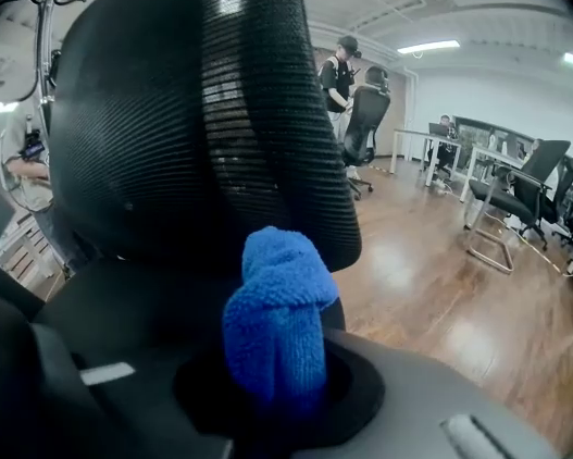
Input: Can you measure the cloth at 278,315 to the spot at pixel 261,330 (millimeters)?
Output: 10 millimeters
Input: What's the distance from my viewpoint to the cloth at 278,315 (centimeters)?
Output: 6.3 centimeters
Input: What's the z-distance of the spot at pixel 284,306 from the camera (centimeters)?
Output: 6.5 centimeters
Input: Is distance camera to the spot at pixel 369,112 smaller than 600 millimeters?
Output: no
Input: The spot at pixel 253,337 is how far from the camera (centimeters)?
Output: 6.2 centimeters
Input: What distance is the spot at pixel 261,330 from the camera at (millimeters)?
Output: 62 millimeters
